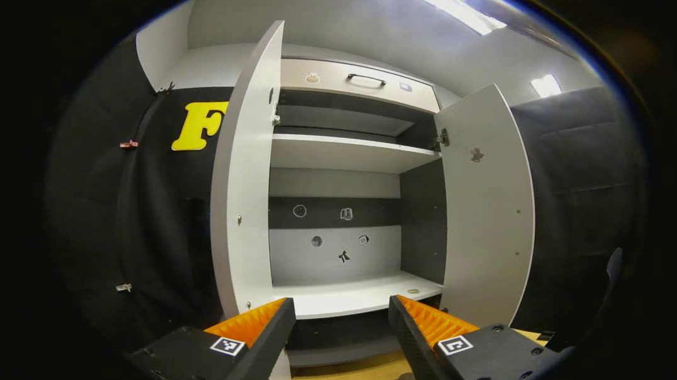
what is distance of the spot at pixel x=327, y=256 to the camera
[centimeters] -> The camera is 64.2 cm from the spot at pixel x=327, y=256.
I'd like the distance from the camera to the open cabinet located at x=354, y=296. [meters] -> Approximately 0.467 m.
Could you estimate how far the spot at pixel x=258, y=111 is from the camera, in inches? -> 9.1 in or so.
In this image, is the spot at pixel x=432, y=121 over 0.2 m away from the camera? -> yes
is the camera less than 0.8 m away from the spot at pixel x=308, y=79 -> yes
